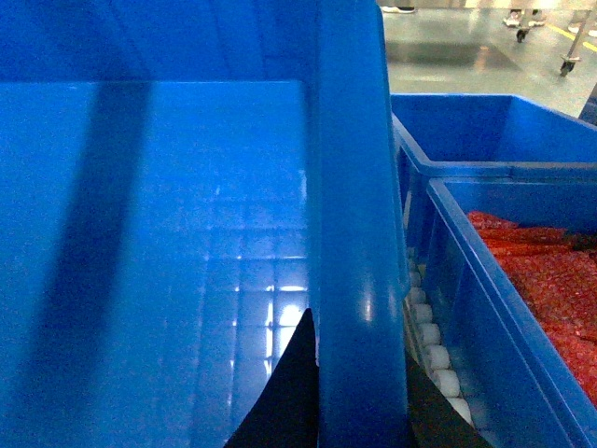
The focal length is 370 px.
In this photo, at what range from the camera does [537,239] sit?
1.509 feet

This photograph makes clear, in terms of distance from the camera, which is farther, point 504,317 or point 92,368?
point 504,317

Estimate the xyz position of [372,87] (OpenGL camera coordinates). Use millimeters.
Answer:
(17, 36, -92)

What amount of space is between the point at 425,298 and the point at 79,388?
43.3 cm

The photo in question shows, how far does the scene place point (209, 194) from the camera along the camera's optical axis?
26.0 cm

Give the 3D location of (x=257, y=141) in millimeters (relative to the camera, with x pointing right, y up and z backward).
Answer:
(-34, 66, -271)

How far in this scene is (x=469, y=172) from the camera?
48.3 cm

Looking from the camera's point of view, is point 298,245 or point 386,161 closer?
point 386,161

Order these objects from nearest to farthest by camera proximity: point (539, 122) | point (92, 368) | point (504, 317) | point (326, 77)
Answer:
1. point (326, 77)
2. point (92, 368)
3. point (504, 317)
4. point (539, 122)

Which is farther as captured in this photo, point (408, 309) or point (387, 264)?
point (408, 309)

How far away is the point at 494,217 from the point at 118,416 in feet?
1.45

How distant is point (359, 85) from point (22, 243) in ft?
0.84

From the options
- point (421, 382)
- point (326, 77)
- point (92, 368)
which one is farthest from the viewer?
point (92, 368)

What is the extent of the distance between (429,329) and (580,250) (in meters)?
0.22

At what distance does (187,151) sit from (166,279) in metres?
0.09

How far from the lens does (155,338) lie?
217 mm

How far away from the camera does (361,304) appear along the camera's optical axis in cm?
7.3

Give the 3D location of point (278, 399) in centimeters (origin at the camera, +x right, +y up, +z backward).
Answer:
(-0.5, -3.0, -6.6)

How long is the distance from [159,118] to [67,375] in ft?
0.59

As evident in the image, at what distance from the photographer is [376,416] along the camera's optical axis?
0.213 feet

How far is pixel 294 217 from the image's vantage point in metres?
0.25

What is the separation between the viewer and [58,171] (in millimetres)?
264

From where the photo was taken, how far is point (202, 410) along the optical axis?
8.23 inches
